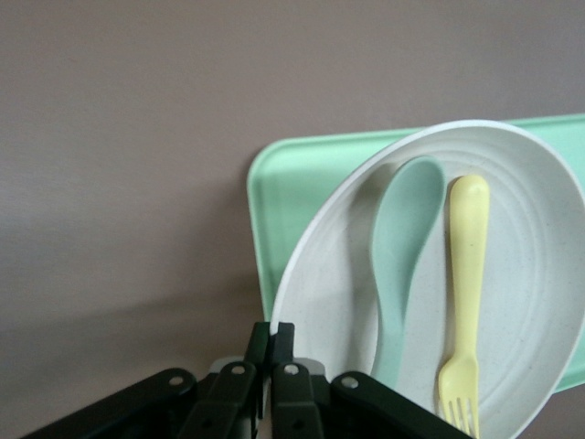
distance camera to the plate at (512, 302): 207 millimeters.
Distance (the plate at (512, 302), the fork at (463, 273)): 45 millimeters.
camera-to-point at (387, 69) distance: 285 millimeters.
